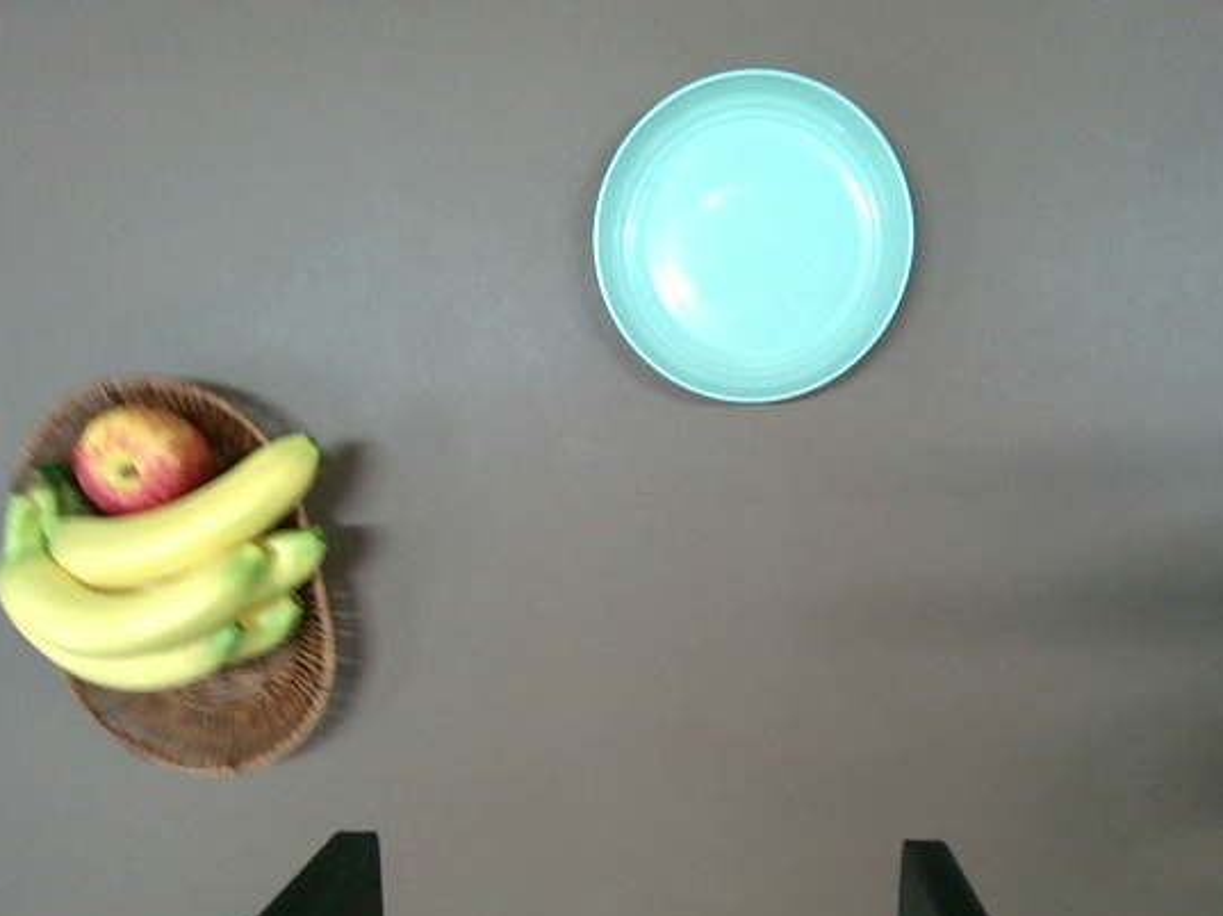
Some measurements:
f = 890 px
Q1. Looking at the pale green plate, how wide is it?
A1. ~19.9 centimeters.

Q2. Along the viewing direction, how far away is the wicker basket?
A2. ~63.2 centimeters.

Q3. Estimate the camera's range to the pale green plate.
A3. ~56.4 centimeters.

